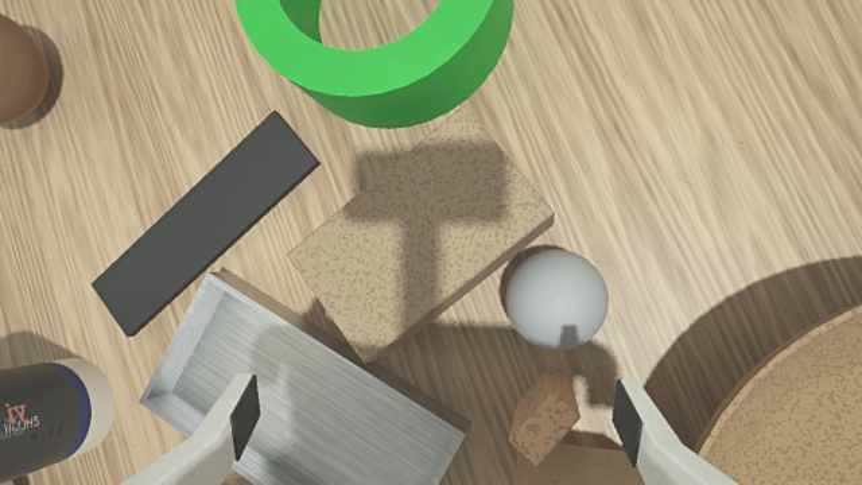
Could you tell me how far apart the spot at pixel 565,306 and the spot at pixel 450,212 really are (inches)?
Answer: 2.1
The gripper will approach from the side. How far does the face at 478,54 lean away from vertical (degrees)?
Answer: 0
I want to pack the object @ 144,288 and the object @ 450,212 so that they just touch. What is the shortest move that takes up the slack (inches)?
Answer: 1.5
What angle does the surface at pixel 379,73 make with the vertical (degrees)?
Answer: 90
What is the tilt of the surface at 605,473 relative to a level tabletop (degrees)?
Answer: 90
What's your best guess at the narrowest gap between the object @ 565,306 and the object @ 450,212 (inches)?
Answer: 0.2
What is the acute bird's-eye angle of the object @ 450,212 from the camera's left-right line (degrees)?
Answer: 38
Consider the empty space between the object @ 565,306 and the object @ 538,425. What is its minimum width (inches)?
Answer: 0.3
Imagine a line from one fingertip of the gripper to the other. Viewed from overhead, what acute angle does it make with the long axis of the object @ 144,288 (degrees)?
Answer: 41
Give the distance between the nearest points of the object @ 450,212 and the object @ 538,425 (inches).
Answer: 1.8
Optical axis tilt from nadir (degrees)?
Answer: 12
